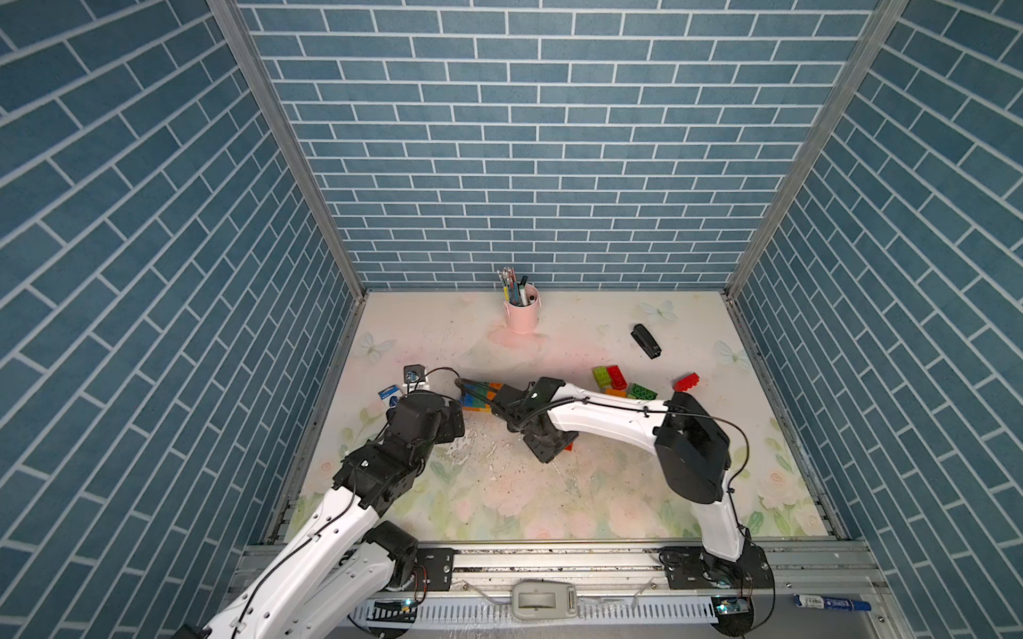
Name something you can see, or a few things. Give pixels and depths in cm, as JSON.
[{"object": "black stapler", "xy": [652, 350], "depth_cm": 106.7}, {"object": "pink pen cup", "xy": [522, 319], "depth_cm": 108.9}, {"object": "pens in cup", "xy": [519, 297], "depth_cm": 106.9}, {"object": "white handheld device", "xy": [532, 600], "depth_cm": 70.0}]
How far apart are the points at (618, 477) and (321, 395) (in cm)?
79.3
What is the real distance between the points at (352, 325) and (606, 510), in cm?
89.6
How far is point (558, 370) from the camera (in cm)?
104.2
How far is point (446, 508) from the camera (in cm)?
83.0
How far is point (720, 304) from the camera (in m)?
1.212
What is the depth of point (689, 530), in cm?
80.3
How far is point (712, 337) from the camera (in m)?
1.131
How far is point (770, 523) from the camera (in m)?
0.814
